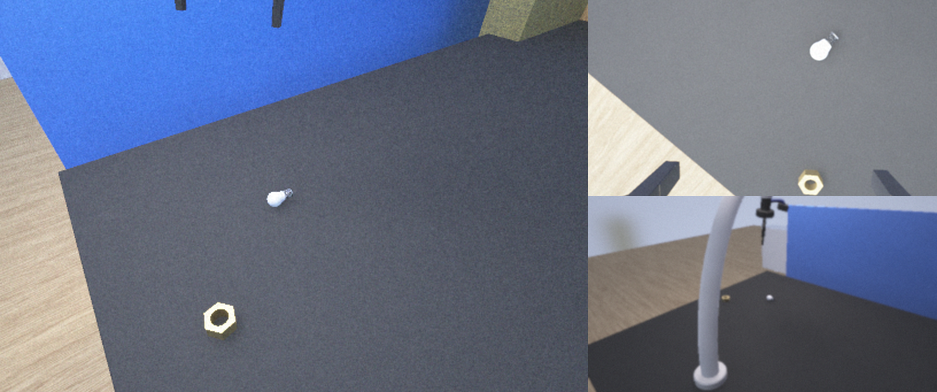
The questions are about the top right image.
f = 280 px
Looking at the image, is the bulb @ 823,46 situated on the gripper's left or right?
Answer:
right
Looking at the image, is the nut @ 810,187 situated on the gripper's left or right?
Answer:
right
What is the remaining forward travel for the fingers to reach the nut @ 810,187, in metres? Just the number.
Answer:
0.275
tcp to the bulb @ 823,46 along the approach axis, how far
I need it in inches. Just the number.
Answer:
9.5
